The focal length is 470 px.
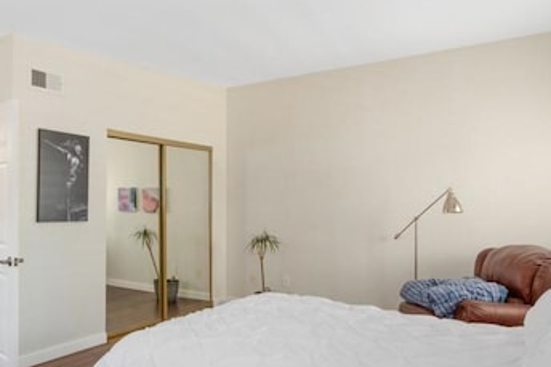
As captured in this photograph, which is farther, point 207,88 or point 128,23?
point 207,88

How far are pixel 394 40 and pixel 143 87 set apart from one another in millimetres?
2350

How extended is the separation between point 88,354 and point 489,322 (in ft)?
9.84

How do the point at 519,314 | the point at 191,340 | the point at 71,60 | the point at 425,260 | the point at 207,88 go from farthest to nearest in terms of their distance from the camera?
the point at 207,88 → the point at 425,260 → the point at 71,60 → the point at 519,314 → the point at 191,340

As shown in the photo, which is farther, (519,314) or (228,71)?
(228,71)

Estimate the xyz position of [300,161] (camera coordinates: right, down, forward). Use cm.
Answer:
(23, -23, 525)

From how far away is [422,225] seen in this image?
464 cm

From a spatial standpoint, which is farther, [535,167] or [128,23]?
[535,167]

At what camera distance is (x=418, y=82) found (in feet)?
15.5

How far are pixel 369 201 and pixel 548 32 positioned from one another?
1946 millimetres

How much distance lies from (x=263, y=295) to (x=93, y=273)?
180 centimetres

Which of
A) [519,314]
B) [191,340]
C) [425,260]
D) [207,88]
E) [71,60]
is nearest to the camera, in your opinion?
[191,340]

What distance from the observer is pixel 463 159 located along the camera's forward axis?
453 centimetres

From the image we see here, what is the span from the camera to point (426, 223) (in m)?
4.63

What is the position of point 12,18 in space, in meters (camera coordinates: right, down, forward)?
(-1.90, -1.20, 3.16)

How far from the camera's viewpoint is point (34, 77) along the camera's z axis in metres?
3.55

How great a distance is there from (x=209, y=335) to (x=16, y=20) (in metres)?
2.68

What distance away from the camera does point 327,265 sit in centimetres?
502

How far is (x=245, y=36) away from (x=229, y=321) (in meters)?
2.46

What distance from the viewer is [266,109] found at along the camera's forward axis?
5496mm

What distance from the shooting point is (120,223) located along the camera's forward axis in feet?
14.9

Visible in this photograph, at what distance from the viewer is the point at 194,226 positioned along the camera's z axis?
533cm

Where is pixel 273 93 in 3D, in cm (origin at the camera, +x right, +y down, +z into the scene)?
(-7, -101, 546)
